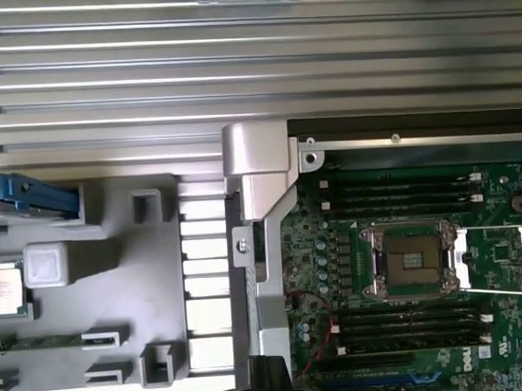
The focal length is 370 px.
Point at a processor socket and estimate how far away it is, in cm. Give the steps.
Pixel: (413, 265)
Edges: (371, 263), (453, 258)
Size in the image = sqrt((453 - 371)^2 + (263 - 258)^2) = 82 px
Real size ≈ 8.0 cm
Depth = focal length * real size / size in the image = 370 * 8.0 / 82 = 36.1 cm
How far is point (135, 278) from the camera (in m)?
0.371
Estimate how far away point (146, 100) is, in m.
0.382
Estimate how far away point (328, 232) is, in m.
0.365
